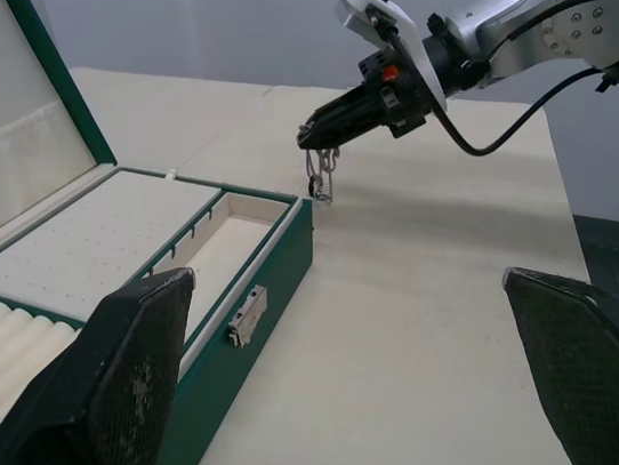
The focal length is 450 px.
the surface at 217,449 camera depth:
22.5 centimeters
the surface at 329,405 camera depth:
24.7 centimeters
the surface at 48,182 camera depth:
36.0 centimeters
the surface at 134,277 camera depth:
25.4 centimeters
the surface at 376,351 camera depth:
27.8 centimeters
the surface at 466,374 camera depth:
26.2 centimeters
